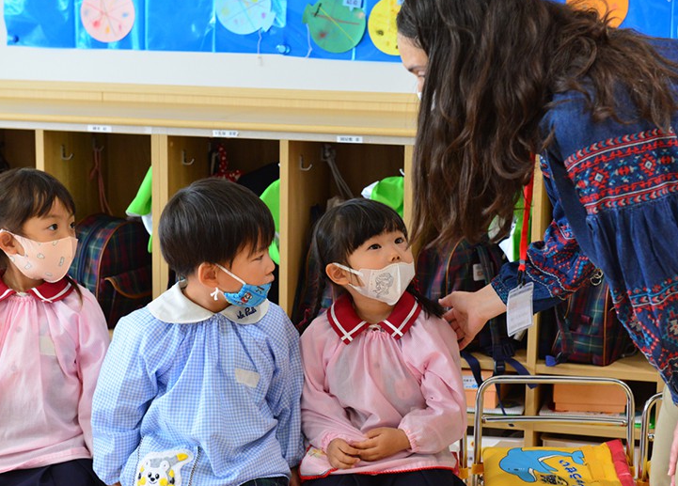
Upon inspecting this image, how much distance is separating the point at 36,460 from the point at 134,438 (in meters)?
0.25

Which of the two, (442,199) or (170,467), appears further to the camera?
(170,467)

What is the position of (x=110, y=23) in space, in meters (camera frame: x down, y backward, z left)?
(-0.89, -3.53, 0.93)

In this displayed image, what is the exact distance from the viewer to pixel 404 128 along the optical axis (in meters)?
2.76

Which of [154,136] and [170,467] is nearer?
[170,467]

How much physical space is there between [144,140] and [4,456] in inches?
71.6

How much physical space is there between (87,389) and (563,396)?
161 cm

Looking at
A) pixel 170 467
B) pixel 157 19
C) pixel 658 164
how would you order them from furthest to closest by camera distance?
pixel 157 19, pixel 170 467, pixel 658 164

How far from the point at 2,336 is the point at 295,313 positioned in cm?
111

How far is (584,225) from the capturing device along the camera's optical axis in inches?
52.5

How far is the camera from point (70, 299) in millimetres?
2144

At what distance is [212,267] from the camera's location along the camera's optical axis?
76.0 inches

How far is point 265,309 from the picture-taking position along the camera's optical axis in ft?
6.66

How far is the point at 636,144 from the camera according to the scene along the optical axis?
1.22 m

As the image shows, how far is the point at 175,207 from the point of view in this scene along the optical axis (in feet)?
6.40

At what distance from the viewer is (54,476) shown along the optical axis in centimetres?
194

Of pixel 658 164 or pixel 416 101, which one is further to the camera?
pixel 416 101

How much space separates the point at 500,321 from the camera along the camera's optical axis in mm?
2874

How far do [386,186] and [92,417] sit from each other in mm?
1332

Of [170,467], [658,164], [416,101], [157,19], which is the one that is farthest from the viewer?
[157,19]

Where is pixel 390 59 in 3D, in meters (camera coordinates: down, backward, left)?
(-0.70, -3.33, -0.20)

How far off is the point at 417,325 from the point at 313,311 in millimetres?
817

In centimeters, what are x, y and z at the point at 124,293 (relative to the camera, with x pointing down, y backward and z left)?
(18, -306, 76)
